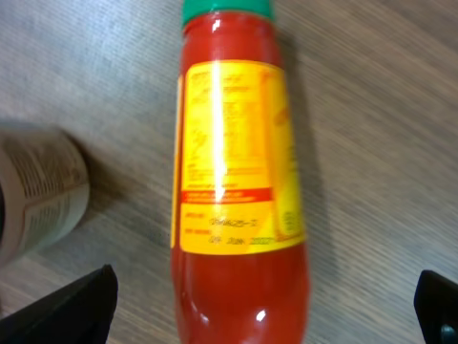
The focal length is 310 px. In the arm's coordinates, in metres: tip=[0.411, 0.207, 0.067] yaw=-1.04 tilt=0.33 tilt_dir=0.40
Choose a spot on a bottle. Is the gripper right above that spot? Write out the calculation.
Bottle: pixel (240, 277)
Going straight down, the gripper lands at: (263, 260)
Error right in the image ≈ -0.008 m
Error up in the image ≈ -0.006 m
Image right, in the arm's axes = (cos(yaw), sin(yaw)) = (cos(-1.04), sin(-1.04)) = (0.506, -0.862)
Image up, in the arm's axes = (-sin(yaw), cos(yaw)) = (0.862, 0.506)
Move = error right × image right + error up × image up = -0.008 × (0.506, -0.862) + (-0.006) × (0.862, 0.506) = (-0.009, 0.004) m
New position = tip + move = (0.411, 0.207) + (-0.009, 0.004) = (0.402, 0.211) m
Distance to move = √((-0.009)² + 0.004²) = 0.010 m
Lined up (within 0.02 m)? 0.010 < 0.02, so yes
